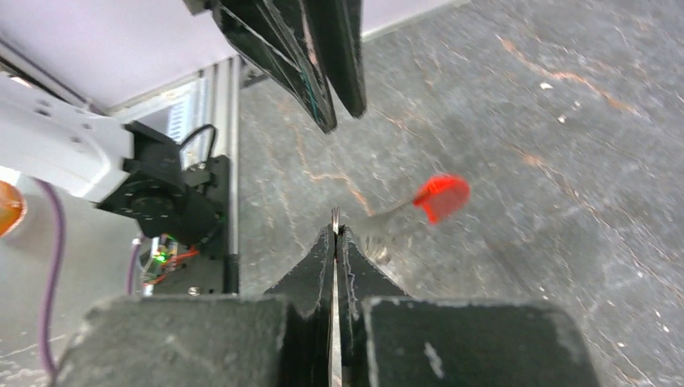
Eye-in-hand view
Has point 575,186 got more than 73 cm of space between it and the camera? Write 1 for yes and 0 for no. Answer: 0
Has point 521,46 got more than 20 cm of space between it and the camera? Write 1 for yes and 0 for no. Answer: 1
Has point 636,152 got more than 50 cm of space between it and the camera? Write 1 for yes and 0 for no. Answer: 0
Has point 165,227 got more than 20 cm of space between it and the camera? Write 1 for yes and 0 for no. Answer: 1
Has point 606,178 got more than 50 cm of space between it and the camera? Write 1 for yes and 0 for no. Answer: 0
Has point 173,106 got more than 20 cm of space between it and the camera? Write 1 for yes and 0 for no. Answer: 1
